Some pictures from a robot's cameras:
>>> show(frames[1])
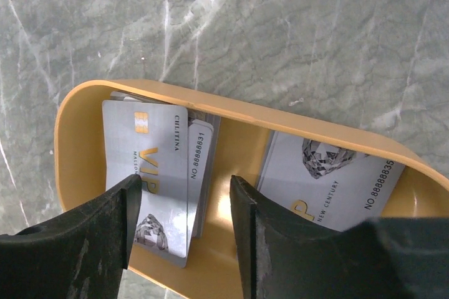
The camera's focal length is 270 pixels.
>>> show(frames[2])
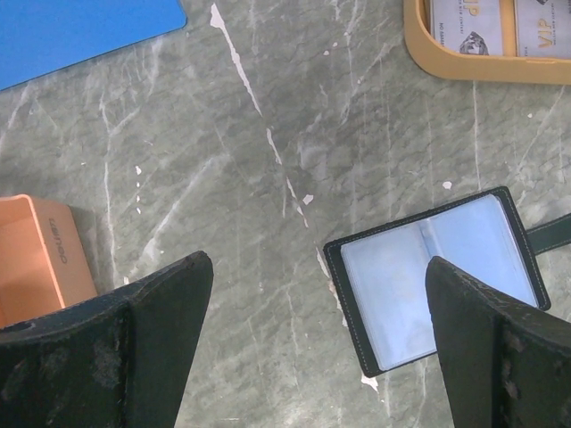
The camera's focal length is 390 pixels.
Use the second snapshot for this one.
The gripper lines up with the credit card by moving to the right.
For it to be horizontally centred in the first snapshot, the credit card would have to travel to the right.
